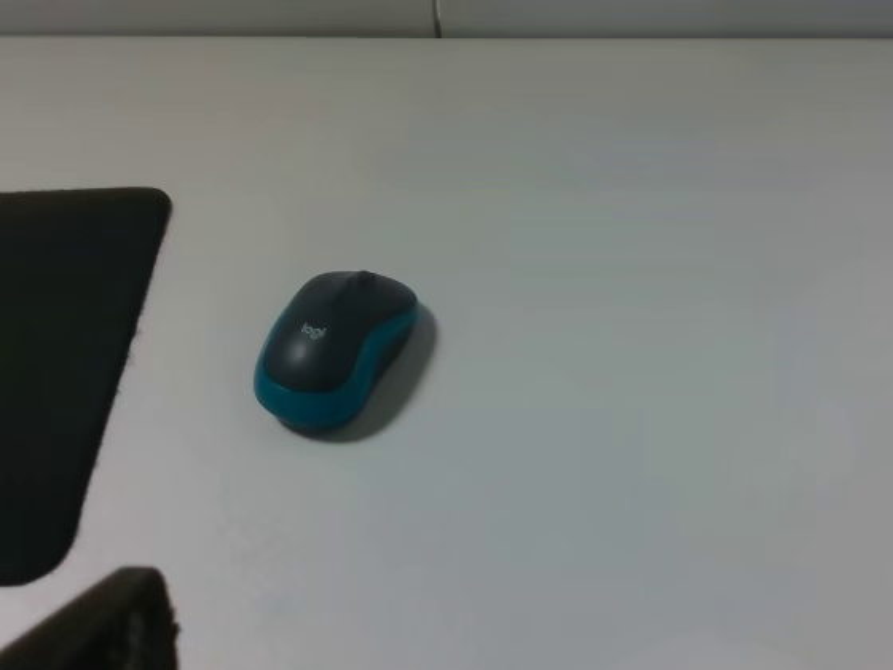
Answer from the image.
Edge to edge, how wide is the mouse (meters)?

0.056

